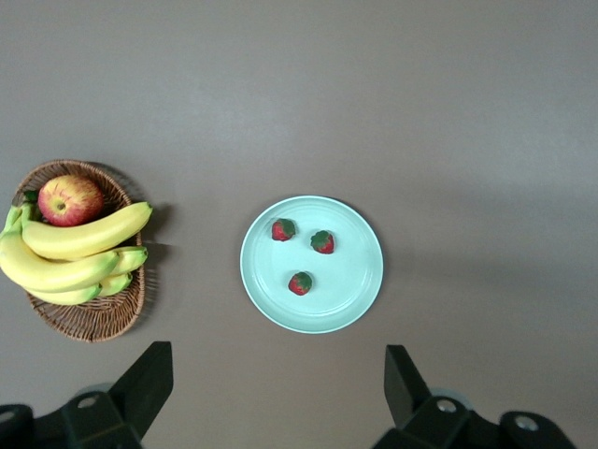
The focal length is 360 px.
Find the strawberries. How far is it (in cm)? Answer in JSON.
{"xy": [283, 230], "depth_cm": 48.8}
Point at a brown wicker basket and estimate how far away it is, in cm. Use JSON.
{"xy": [98, 323], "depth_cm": 57.4}
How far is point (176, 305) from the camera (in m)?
0.57
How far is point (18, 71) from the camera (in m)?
0.52
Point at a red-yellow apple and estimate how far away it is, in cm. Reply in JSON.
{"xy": [68, 199], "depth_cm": 47.5}
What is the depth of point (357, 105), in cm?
47.7
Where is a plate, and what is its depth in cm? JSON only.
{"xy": [350, 285], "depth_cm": 52.2}
